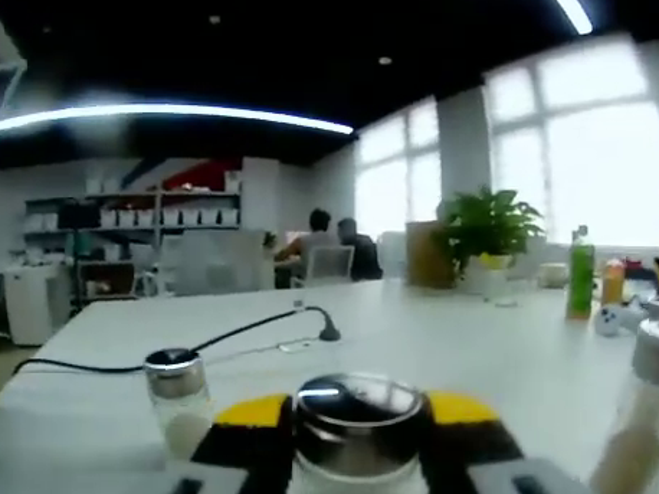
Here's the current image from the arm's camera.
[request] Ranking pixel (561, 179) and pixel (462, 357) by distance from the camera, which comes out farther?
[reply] pixel (561, 179)
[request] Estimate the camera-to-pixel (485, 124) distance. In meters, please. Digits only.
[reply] 2.52
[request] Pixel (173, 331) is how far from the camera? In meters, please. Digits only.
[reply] 0.54
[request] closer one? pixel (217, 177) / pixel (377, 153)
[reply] pixel (377, 153)
